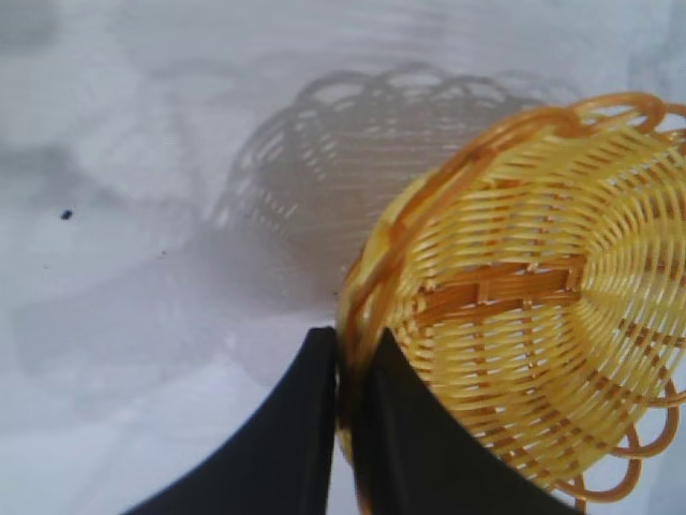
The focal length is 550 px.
Query: What depth does the camera see point (394, 89) at? [cm] Just the number.
Result: 19.2
Query: Of the basket wall at (515, 311) and point (132, 105), which lies nearer to the camera?
Result: point (132, 105)
Query: camera to point (491, 85) distance pls
[cm] Just the number.
Result: 20.7
Query: I'd like the distance from the camera to point (390, 77). [cm] Just the number.
Result: 19.0
